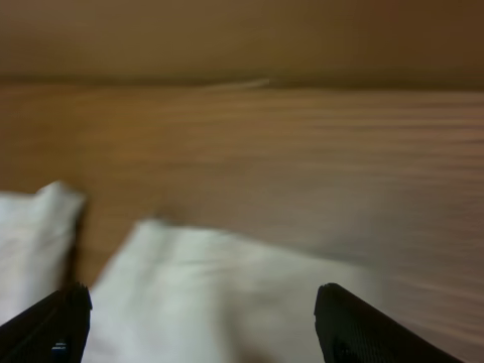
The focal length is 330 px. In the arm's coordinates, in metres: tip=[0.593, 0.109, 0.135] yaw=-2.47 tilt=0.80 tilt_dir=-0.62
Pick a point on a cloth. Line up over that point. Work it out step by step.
Cloth: at (203, 293)
Spot straight below the gripper: (258, 296)
Error right in the picture ≈ -0.039 m
Error up in the picture ≈ 0.002 m
Picture right, in the arm's axes = (cos(yaw), sin(yaw)) = (cos(-2.47), sin(-2.47)) = (-0.783, -0.622)
Picture up, in the arm's axes = (-sin(yaw), cos(yaw)) = (0.622, -0.783)
Move = error right × picture right + error up × picture up = -0.039 × (-0.783, -0.622) + 0.002 × (0.622, -0.783) = (0.032, 0.023) m
New position = tip + move = (0.593, 0.109) + (0.032, 0.023) = (0.625, 0.132) m
Length of the move = √(0.032² + 0.023²) = 0.039 m
Lined up before the move (within 0.02 m)? 0.039 ≥ 0.02, so no
